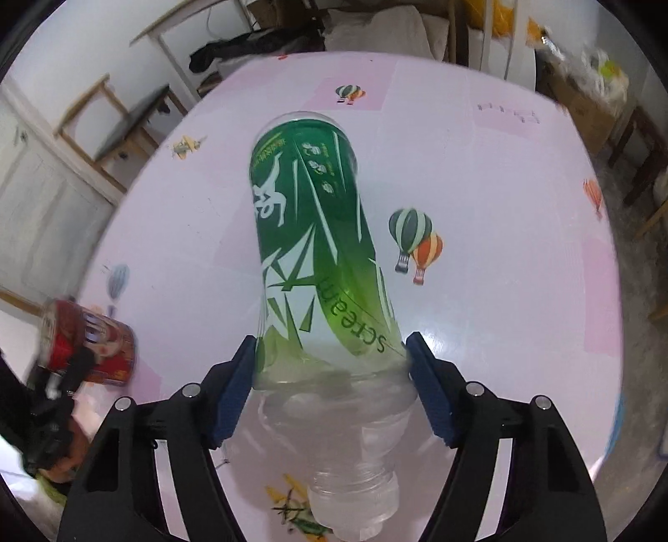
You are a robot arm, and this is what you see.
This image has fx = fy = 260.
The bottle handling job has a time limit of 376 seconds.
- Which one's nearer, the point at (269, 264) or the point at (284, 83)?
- the point at (269, 264)
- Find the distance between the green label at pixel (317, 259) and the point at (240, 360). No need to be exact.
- about 5 centimetres
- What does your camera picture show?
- It shows a gripper around a green-labelled plastic bottle over a pale table decorated with hot air balloons, with a red can off to the left.
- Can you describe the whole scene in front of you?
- My two dark gripper fingers are around a clear plastic bottle with a green label, seen upside down above a pale pink and white round table printed with hot air balloons. At the left, a second dark gripper is next to a red can. Chairs, a pale door and some clutter are visible around the table.
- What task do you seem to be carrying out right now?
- Gripping a plastic bottle
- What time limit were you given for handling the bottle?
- 376 seconds
